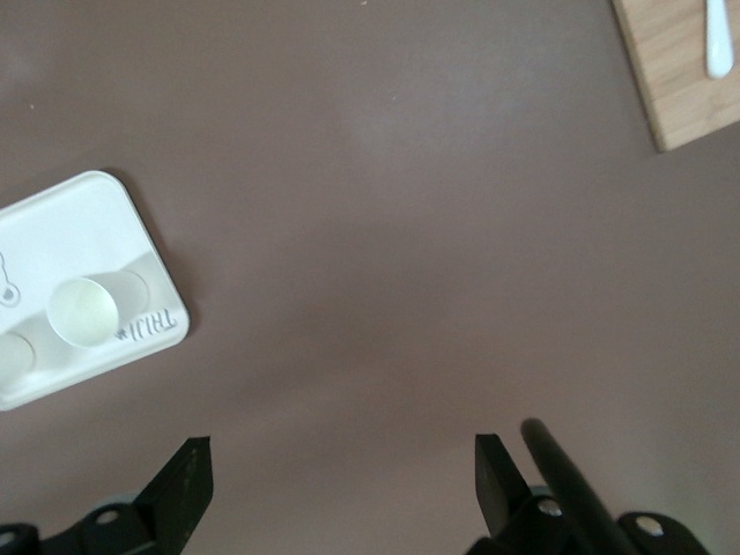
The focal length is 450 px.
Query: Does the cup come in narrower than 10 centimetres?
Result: yes
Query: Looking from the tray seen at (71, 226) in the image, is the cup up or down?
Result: down
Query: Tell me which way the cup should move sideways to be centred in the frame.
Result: right
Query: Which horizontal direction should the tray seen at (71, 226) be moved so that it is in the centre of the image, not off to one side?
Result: right
